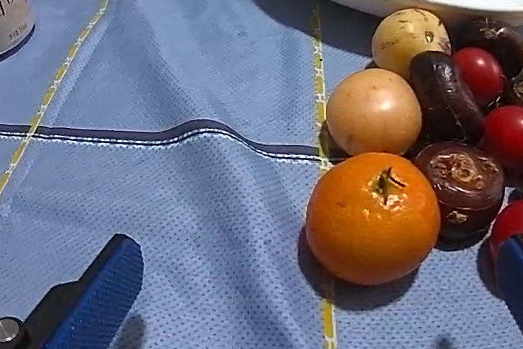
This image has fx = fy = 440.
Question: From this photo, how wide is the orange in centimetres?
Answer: Around 4.5 centimeters.

